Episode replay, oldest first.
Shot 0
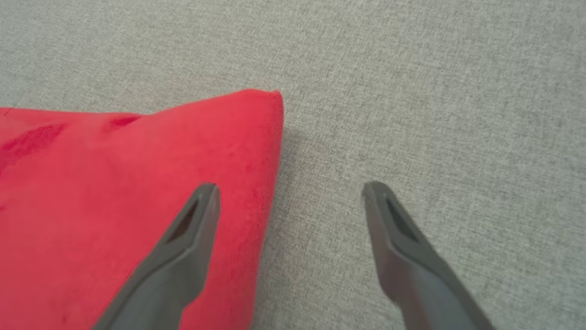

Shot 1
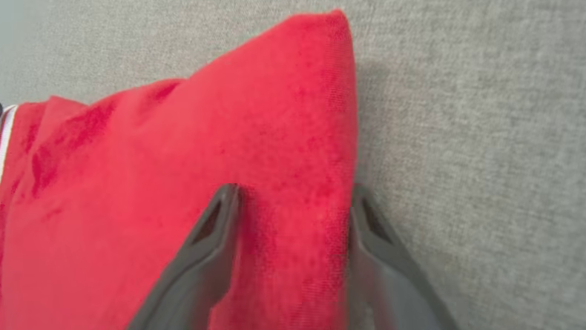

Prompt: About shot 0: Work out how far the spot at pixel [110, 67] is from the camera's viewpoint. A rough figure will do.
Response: 23 centimetres

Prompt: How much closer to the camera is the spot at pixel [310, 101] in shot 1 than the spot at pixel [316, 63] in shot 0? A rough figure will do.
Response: 9 centimetres

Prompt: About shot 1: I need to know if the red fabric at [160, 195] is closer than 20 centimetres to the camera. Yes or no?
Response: yes

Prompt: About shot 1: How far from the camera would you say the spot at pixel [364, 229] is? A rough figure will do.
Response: 9 centimetres

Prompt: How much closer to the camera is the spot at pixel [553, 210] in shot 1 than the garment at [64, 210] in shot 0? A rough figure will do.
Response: 7 centimetres

